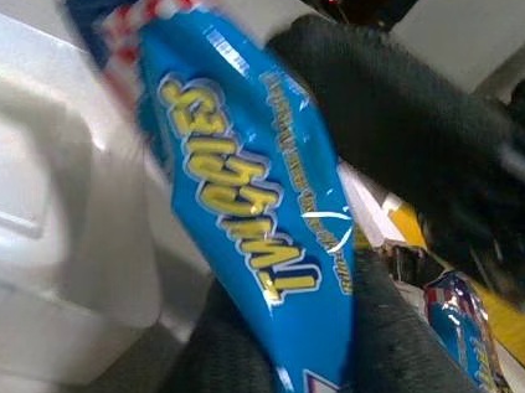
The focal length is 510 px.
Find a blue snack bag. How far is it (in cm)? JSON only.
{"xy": [237, 136], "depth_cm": 7.4}
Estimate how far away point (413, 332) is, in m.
0.064
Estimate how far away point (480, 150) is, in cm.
10.4
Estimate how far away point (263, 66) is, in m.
0.076
